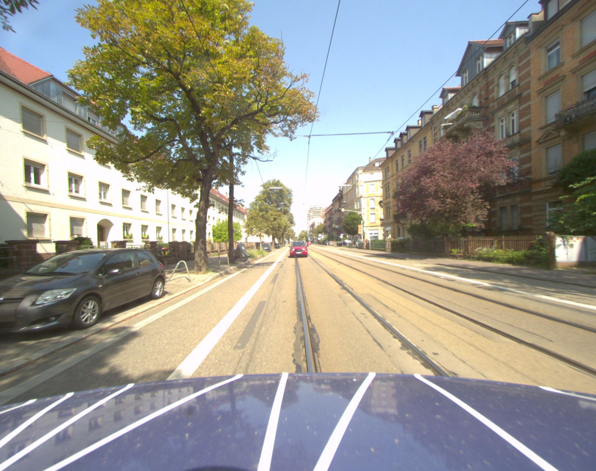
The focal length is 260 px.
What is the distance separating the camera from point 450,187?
17311 millimetres

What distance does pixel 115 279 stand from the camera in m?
5.32

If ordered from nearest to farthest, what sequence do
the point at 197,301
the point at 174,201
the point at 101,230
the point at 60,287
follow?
1. the point at 60,287
2. the point at 197,301
3. the point at 101,230
4. the point at 174,201

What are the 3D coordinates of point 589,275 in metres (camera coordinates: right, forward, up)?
(10.46, 9.76, -1.47)

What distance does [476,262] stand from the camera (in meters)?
14.8

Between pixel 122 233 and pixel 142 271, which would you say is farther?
pixel 122 233

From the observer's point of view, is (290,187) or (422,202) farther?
(290,187)

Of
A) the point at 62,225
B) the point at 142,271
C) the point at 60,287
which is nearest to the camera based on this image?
the point at 60,287

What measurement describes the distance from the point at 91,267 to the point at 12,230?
1313 centimetres

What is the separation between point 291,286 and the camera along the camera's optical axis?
9.20m

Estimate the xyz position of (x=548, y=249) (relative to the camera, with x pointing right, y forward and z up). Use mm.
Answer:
(10888, 11799, -609)

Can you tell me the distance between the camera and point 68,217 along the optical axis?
1620 centimetres

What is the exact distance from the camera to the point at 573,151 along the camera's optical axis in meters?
16.9

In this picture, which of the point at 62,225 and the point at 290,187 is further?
the point at 290,187

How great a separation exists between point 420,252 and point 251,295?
19.6m

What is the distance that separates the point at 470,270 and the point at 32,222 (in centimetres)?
2347

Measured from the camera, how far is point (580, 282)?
27.9 ft

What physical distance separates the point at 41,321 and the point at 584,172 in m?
22.2

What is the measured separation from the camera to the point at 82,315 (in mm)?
4565

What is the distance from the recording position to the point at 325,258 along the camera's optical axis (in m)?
20.6

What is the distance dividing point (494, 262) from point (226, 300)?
14.5 metres

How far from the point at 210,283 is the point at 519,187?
21726 mm

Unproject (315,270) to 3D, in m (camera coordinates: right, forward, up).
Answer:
(0.83, 12.86, -1.77)
